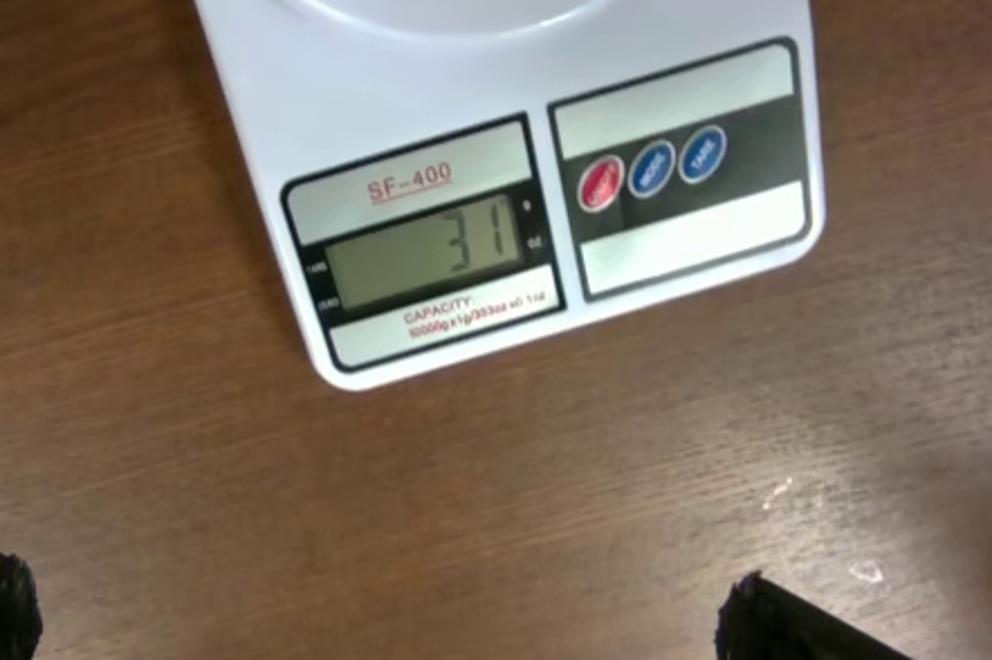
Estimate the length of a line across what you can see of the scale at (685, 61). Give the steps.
Real size ≈ 15.2 cm
Opposite edges: (249, 177), (809, 13)
Apparent size = √((809 - 249)² + (177 - 13)²) = 584 px
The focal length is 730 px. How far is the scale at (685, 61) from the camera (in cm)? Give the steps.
Depth = focal length × real size / apparent size = 730 × 15.2 / 584 = 19.0 cm
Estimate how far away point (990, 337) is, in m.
0.231
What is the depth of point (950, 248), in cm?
22.5
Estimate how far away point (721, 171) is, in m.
0.199
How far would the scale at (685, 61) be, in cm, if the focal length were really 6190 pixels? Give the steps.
Depth = focal length × real size / apparent size = 6190 × 15.2 / 584 = 161.1 cm
